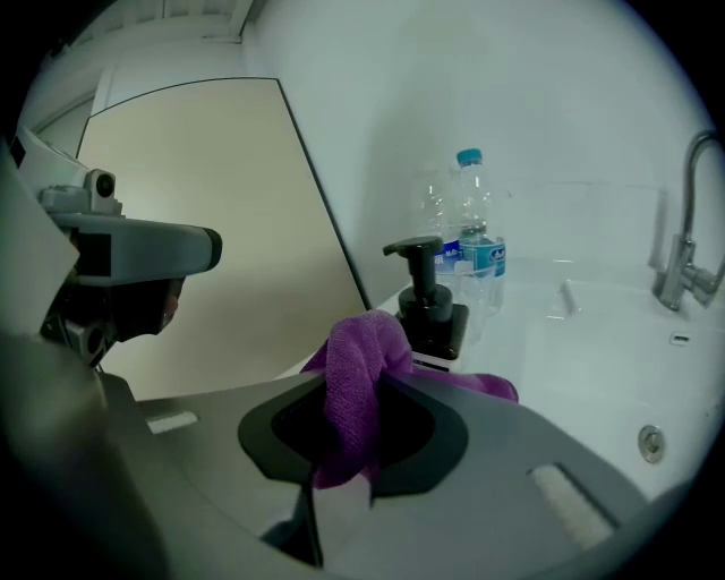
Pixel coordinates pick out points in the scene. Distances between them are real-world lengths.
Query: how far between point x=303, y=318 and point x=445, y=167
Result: Just about 56.9 centimetres.
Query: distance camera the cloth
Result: Roughly 8.6 centimetres.
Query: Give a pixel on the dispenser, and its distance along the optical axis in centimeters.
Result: x=432, y=313, 12.6 centimetres
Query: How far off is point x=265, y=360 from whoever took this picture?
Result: It's roughly 47.0 centimetres from the lens.
